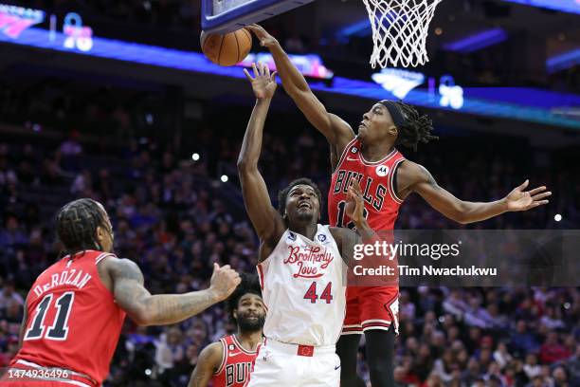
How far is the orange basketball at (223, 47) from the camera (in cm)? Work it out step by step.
Edge pixels: (200, 47), (251, 47)
True size ≈ 34.9 cm
Size in pixels = 251 - 200 = 51 px
Focal length ≈ 1410 px
Depth = focal length * true size / size in pixels = 1410 * 34.9 / 51 = 964.9 cm
